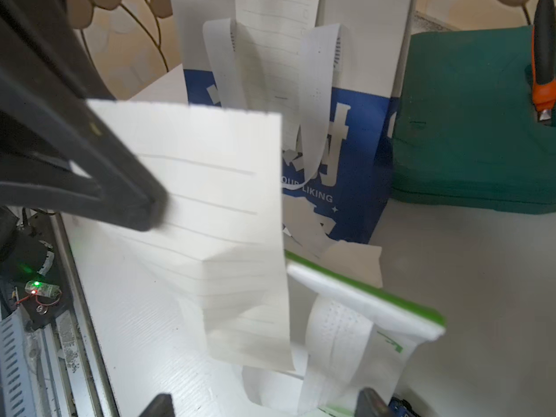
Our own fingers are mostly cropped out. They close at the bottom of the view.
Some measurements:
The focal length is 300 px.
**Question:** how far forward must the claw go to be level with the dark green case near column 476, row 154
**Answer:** Along the gripper's pointing direction, the dark green case near column 476, row 154 lies ahead of the fingertips by 0.274 m.

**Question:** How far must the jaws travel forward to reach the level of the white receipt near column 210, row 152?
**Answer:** The fingertips would draw even with the white receipt near column 210, row 152 after a forward move of 0.013 m.

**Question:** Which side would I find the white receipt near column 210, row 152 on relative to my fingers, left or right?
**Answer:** Compared with the jaws, the white receipt near column 210, row 152 is off to the left.

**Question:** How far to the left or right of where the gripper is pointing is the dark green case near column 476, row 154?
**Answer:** The left/right displacement of the dark green case near column 476, row 154 relative to the tool tip is 0.238 m to the right.

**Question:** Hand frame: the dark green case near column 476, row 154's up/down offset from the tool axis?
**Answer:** Looking through the wrist camera, the vertical separation between the gripper's forward line and the dark green case near column 476, row 154 is 0.022 m up.

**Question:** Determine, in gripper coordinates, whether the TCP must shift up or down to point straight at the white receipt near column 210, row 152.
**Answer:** To aim directly at the white receipt near column 210, row 152, the end effector must shift, in its own frame, up.

